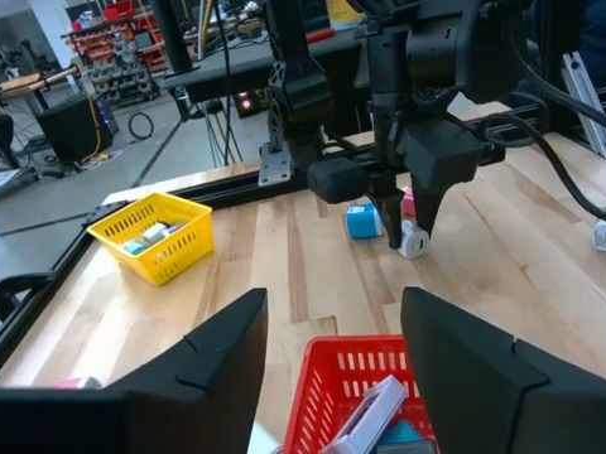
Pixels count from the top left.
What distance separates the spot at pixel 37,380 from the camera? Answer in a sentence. As far as I can tell, the spot at pixel 37,380 is 0.391 metres from the camera.
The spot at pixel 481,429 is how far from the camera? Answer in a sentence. As far as I can tell, the spot at pixel 481,429 is 0.068 metres from the camera.
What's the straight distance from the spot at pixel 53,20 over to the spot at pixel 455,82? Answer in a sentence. In the real scene, the spot at pixel 53,20 and the spot at pixel 455,82 are separated by 5.650 metres, point to point.
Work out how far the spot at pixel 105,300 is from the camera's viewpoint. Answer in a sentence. Measured from the camera, the spot at pixel 105,300 is 0.483 metres away.
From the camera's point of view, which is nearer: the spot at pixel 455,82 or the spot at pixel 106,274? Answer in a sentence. From the camera's viewpoint, the closer of the spot at pixel 455,82 and the spot at pixel 106,274 is the spot at pixel 455,82.
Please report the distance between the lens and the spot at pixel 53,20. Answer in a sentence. From the viewpoint of this photo, the spot at pixel 53,20 is 4.580 metres away.
